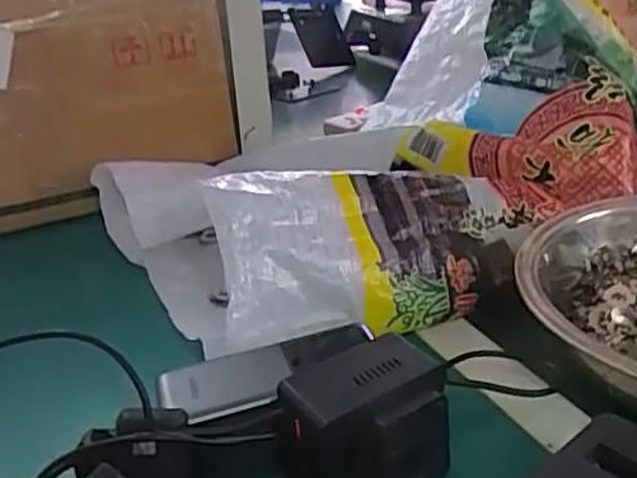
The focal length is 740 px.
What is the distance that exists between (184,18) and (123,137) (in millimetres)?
140

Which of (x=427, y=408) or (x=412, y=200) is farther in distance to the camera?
(x=412, y=200)

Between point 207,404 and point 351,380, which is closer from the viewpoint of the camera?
point 351,380

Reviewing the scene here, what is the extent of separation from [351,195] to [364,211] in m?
0.016

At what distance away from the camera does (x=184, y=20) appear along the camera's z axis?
757mm

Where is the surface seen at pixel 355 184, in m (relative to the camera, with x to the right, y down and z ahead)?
(0.028, -0.040, 0.545)

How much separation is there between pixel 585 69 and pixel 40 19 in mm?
516

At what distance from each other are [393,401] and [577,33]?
1.395 feet

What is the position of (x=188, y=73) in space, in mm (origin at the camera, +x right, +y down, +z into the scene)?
(-137, -177, 791)

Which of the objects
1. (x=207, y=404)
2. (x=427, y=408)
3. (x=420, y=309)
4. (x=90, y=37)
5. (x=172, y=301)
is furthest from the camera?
(x=90, y=37)

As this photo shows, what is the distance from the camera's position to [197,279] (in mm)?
635

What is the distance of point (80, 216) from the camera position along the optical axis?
0.787m

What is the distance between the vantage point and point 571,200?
615 mm

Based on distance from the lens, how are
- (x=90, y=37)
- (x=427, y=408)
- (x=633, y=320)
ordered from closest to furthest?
(x=427, y=408) < (x=633, y=320) < (x=90, y=37)

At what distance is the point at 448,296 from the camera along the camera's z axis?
53.5 cm

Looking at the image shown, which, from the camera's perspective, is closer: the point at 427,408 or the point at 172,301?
the point at 427,408

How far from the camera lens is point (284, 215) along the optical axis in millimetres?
496

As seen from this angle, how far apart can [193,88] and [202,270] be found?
0.793 ft

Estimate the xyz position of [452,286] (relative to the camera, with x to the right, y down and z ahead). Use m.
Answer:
(0.098, 0.034, 0.536)

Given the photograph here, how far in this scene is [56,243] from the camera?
0.767 metres

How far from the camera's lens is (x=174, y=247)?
70.2 cm

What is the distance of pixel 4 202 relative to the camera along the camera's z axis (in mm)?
768

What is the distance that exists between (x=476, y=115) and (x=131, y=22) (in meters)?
0.356
